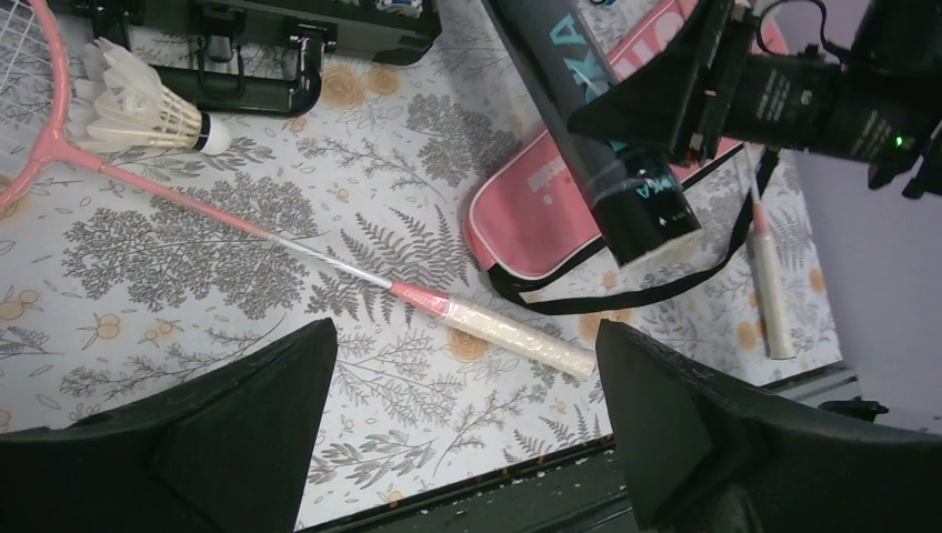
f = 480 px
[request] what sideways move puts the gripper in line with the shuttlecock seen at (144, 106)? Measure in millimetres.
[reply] 193 left
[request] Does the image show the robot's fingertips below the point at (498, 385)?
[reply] no
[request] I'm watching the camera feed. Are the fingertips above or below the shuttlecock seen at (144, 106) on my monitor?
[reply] below
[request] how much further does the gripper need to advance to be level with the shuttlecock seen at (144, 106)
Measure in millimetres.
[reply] 173
